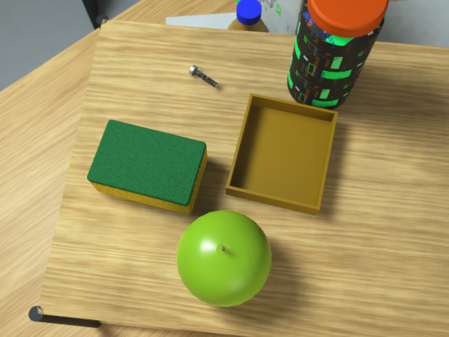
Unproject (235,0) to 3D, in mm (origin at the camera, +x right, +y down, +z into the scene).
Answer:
(18, -279, 800)

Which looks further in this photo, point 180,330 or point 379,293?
point 180,330

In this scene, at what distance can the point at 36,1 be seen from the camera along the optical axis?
171.3cm

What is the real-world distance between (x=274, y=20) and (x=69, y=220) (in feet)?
1.358

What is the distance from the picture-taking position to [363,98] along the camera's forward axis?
19.74 inches

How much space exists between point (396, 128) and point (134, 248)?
0.287 m

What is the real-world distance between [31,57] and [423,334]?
1557 millimetres

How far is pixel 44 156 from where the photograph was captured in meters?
0.709

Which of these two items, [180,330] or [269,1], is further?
[269,1]

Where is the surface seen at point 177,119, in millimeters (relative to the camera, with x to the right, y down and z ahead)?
(-48, -50, 495)

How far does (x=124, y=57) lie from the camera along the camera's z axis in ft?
1.710

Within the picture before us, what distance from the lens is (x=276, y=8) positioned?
2.185 feet

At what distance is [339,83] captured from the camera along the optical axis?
1.438 ft

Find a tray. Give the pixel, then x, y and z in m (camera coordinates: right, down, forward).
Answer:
[283, 154], at (0.058, -0.014, 0.478)

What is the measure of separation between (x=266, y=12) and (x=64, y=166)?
1.220 feet

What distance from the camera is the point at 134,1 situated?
170.9 centimetres

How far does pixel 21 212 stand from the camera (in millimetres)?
680

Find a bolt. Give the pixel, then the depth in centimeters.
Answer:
[202, 76], 50.3 centimeters
